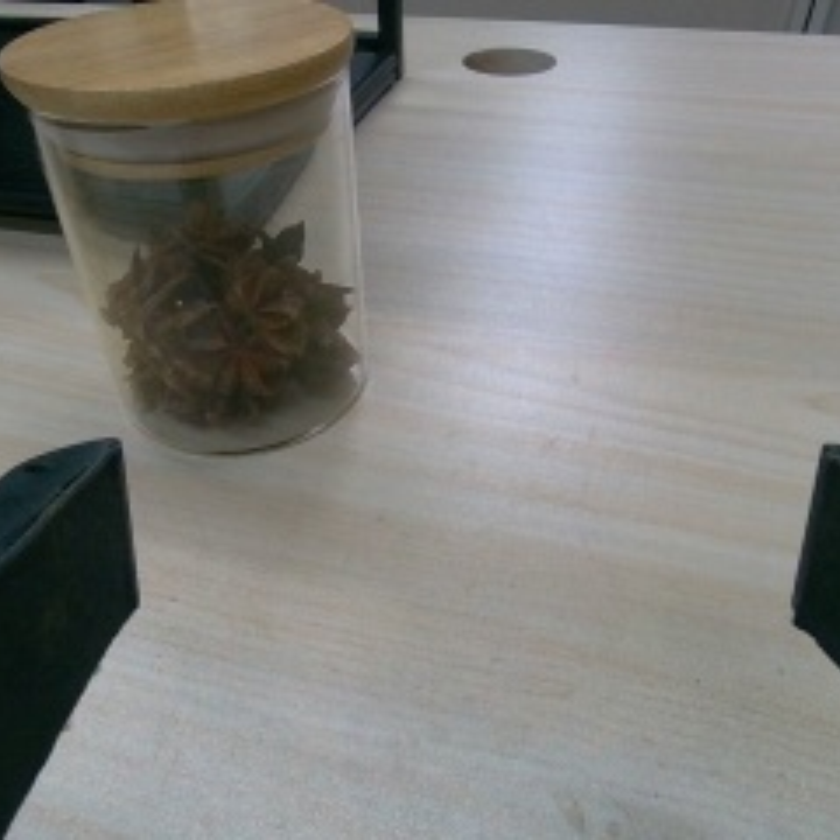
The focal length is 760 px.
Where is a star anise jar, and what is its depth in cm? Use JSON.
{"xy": [183, 96], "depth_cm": 12.6}
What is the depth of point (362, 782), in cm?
12.4
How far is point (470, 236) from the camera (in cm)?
25.9
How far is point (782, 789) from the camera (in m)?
0.12
